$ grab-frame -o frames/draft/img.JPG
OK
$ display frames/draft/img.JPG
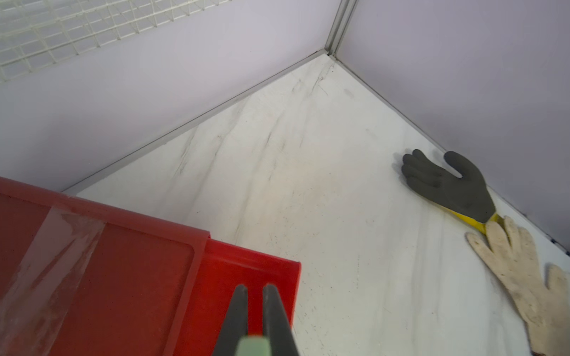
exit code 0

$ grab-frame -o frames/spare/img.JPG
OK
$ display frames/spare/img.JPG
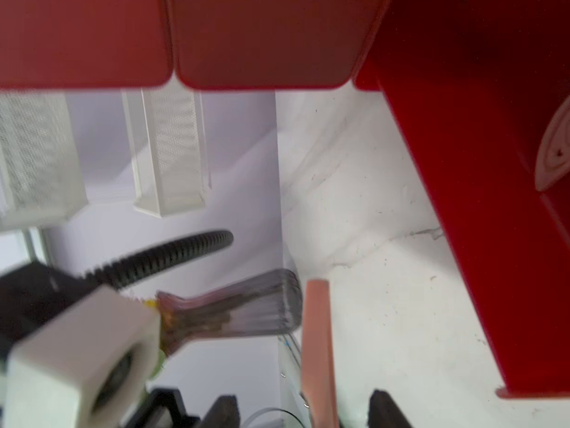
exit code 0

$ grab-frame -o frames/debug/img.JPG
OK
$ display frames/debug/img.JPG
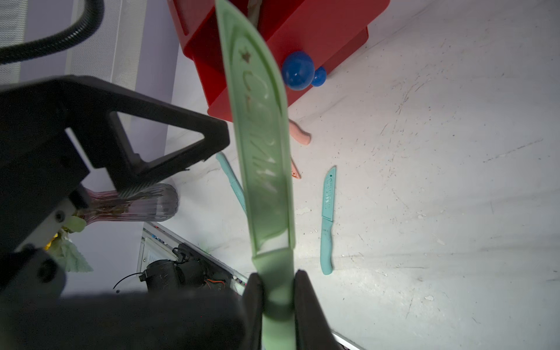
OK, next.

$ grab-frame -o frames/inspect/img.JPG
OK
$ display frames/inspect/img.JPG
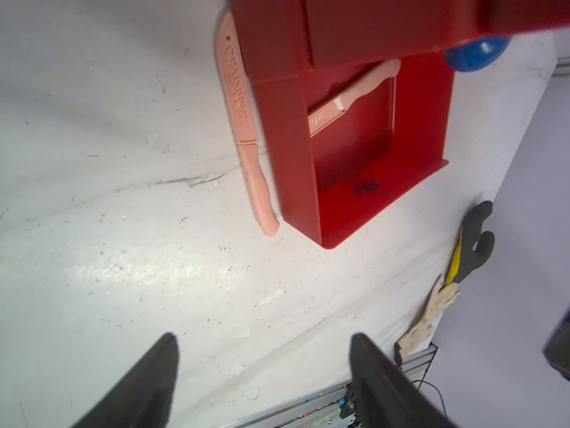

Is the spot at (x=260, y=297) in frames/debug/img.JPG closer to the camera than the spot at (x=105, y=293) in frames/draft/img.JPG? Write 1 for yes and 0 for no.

1

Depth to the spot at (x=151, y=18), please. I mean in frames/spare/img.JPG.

Around 10 cm

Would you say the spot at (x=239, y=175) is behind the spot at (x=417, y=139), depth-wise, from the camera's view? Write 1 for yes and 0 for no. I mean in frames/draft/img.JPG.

0

